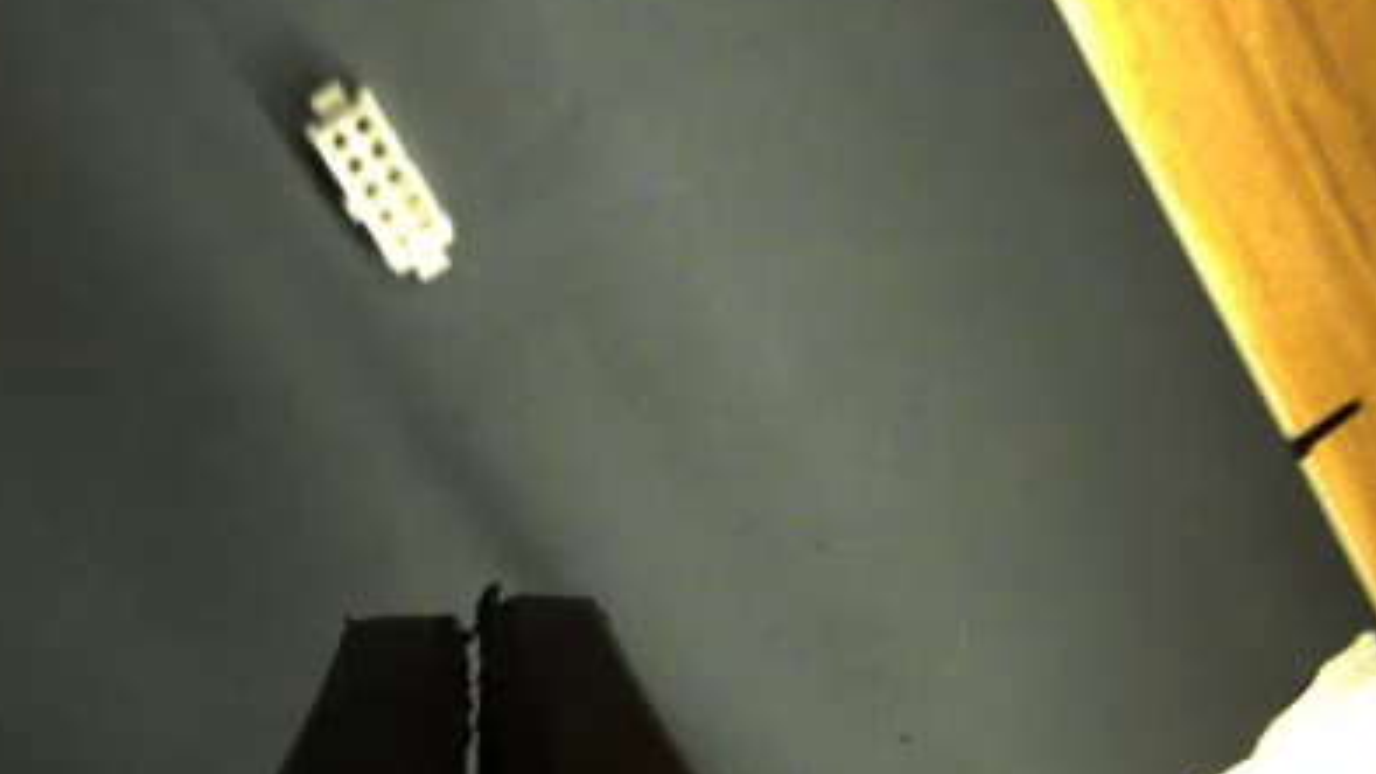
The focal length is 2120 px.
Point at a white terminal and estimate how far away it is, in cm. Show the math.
Position in the image: (386, 194)
Endpoints: (320, 87), (434, 276)
Size in pixels = sqrt((434 - 320)^2 + (276 - 87)^2) = 221 px
True size: about 3.2 cm
Depth = focal length * true size / size in pixels = 2120 * 3.2 / 221 = 30.7 cm
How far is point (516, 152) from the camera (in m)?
0.307
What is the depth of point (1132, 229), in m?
0.326
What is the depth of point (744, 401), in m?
0.322
